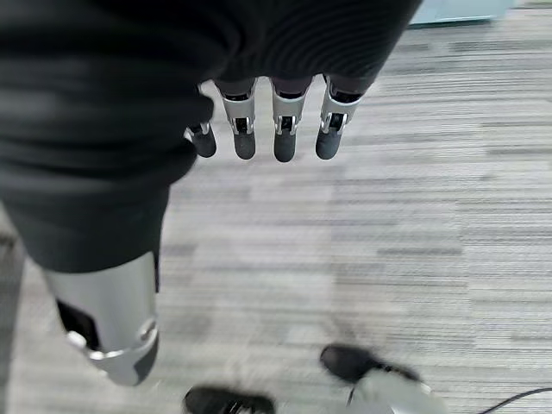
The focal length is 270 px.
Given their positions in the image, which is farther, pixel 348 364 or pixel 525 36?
pixel 525 36

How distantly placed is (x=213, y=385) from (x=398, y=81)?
2.653 ft

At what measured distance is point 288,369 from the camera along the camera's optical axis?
0.55 metres

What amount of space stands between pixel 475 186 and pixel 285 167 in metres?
0.40

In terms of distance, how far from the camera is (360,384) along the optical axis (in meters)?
0.40

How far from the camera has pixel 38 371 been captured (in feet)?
2.21

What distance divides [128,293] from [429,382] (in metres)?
0.60

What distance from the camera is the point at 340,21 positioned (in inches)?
2.70

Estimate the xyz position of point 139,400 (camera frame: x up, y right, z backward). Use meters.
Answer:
(-0.394, -0.269, -0.601)

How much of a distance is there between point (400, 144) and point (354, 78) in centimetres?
60.2

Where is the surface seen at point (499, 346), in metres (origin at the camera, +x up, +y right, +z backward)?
(-0.220, 0.414, -0.475)

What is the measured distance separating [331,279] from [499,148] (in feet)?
1.45

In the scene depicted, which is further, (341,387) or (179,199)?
(179,199)

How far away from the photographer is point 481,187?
55.9 cm

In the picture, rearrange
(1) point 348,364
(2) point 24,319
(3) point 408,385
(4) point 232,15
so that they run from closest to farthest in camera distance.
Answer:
(4) point 232,15 < (3) point 408,385 < (1) point 348,364 < (2) point 24,319

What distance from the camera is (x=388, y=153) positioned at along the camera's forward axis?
619 millimetres

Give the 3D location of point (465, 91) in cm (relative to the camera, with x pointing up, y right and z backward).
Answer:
(29.1, 45.8, -61.8)

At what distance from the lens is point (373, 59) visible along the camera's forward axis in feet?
0.28

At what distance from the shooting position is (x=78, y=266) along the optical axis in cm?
6.0

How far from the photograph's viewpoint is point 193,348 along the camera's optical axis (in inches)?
23.68

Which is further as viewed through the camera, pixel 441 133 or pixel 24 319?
pixel 24 319

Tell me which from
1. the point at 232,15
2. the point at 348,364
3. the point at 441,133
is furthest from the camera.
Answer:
the point at 441,133

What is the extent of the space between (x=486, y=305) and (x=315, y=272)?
12.23 inches
